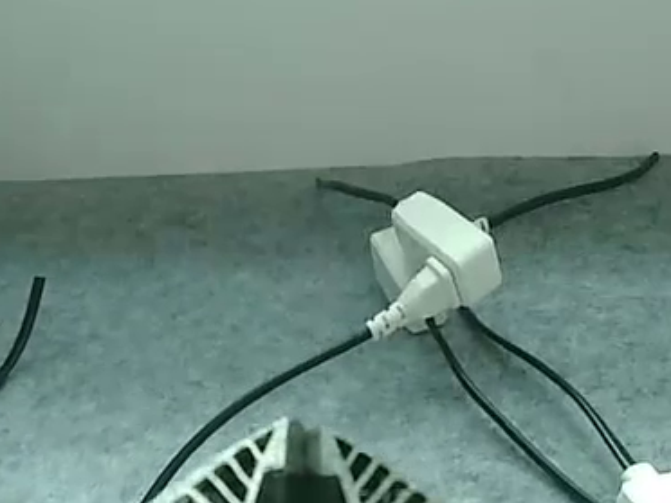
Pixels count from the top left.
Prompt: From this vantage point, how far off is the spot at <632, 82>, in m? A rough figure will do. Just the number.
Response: 0.45

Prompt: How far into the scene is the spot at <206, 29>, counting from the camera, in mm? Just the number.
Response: 460

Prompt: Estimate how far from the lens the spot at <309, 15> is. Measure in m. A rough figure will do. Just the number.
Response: 0.45

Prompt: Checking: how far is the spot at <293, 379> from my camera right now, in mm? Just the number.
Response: 350

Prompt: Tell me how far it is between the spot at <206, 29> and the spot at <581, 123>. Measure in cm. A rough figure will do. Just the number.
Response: 22

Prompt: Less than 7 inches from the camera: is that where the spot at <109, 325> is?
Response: No

